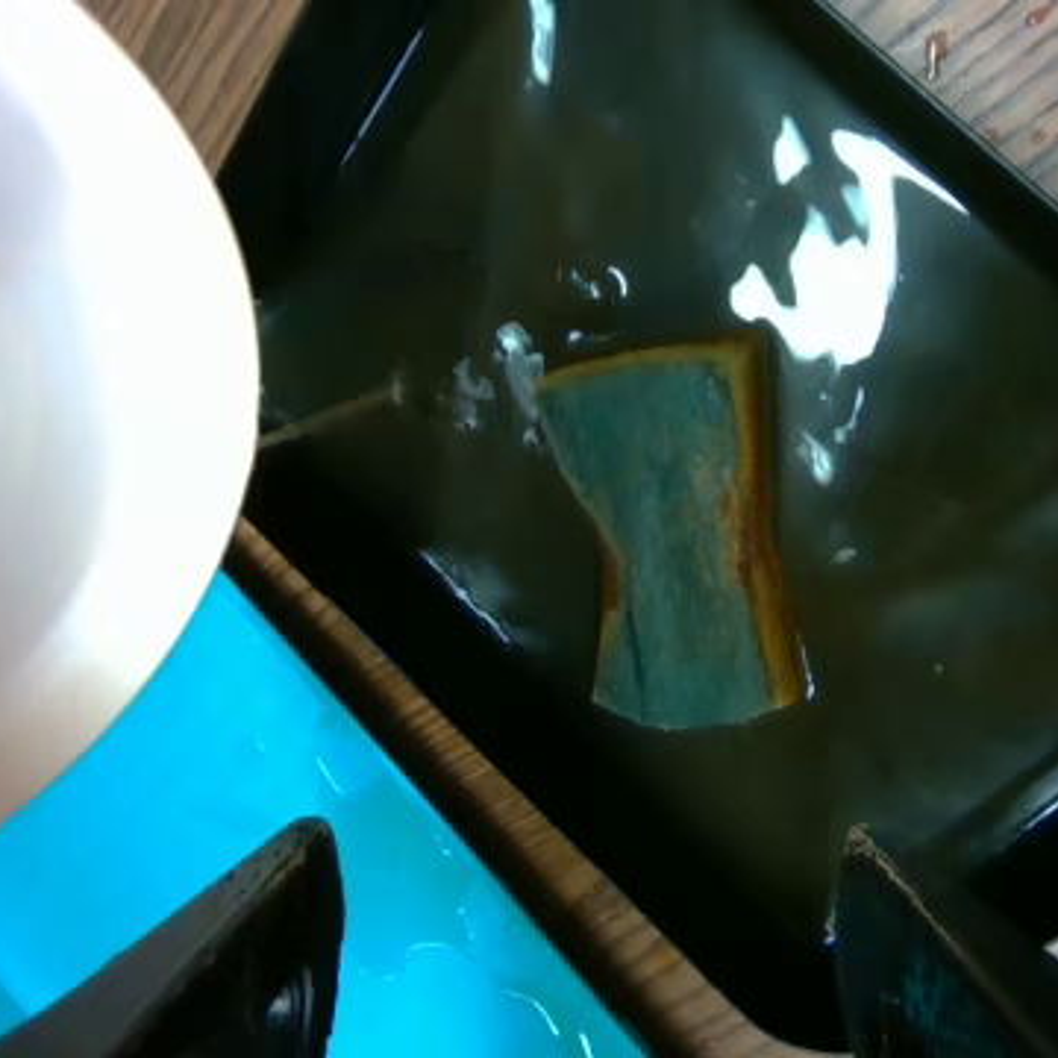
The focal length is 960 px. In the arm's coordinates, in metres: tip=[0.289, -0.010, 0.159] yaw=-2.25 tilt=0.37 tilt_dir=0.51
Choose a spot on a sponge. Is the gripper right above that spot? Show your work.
Sponge: pixel (680, 530)
Going straight down, the gripper lands at: (806, 487)
Gap right in the image ≈ -0.027 m
Gap up in the image ≈ -0.009 m
Image right, in the arm's axes = (cos(yaw), sin(yaw)) = (cos(-2.25), sin(-2.25)) = (-0.628, -0.778)
Image up, in the arm's axes = (-sin(yaw), cos(yaw)) = (0.778, -0.628)
Move = gap right × image right + gap up × image up = -0.027 × (-0.628, -0.778) + (-0.009) × (0.778, -0.628) = (0.010, 0.027) m
Target = tip + move = (0.289, -0.010) + (0.010, 0.027) = (0.299, 0.017) m
Length of the move = √(0.010² + 0.027²) = 0.029 m
Lined up (within 0.02 m)? 0.029 ≥ 0.02, so no
